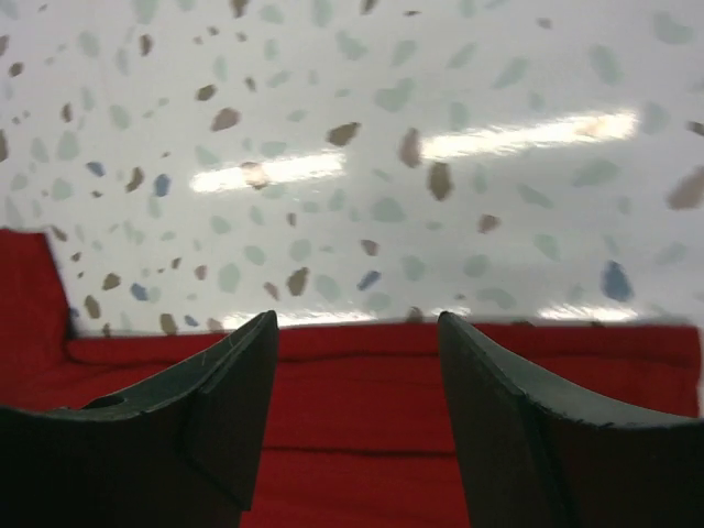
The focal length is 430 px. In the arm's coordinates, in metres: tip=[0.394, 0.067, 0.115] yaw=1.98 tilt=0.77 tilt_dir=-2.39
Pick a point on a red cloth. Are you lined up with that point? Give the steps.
Red cloth: pixel (358, 453)
Where the gripper would land if it went straight down: (415, 275)
Offset right in the picture ≈ -0.034 m
Offset up in the picture ≈ -0.119 m
Picture right, in the arm's axes = (cos(yaw), sin(yaw)) = (cos(1.98), sin(1.98)) = (-0.398, 0.917)
Picture up, in the arm's axes = (-sin(yaw), cos(yaw)) = (-0.917, -0.398)
Move = offset right * picture right + offset up * picture up = -0.034 * (-0.398, 0.917) + (-0.119) * (-0.917, -0.398) = (0.123, 0.016) m
New position = tip + move = (0.394, 0.067) + (0.123, 0.016) = (0.517, 0.083) m
Length of the move = sqrt(0.123^2 + 0.016^2) = 0.124 m
Lined up (within 0.02 m)? 0.124 >= 0.02, so no
